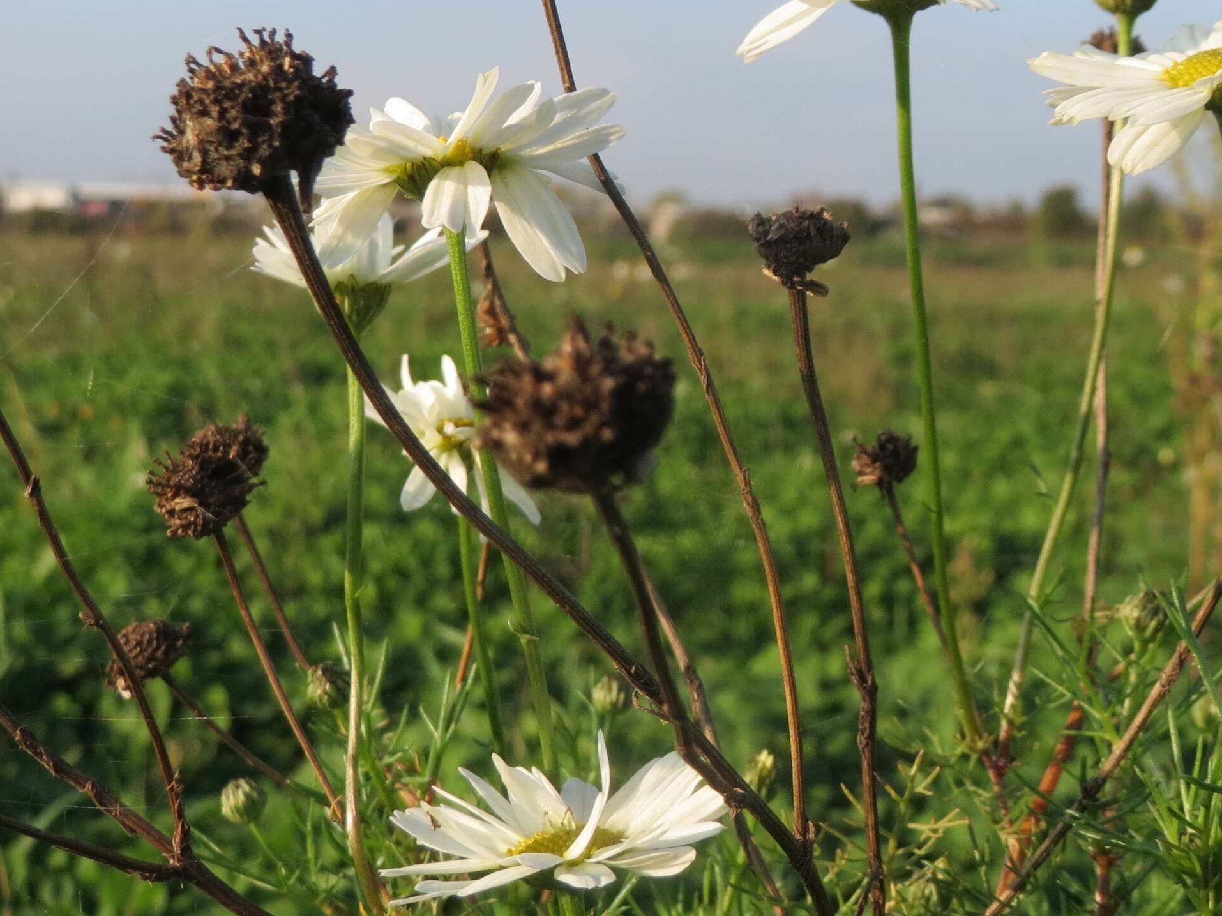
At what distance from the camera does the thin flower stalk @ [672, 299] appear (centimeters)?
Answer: It's 18 centimeters away.
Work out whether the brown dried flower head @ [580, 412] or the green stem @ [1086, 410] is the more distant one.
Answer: The green stem is deeper.
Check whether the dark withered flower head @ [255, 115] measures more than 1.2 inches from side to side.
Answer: No.
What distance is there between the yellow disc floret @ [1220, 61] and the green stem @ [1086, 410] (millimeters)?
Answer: My estimate is 61 millimeters.
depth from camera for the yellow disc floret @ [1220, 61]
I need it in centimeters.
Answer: Looks like 17 centimeters.
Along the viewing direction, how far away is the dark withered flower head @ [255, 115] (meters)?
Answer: About 0.13 meters from the camera.
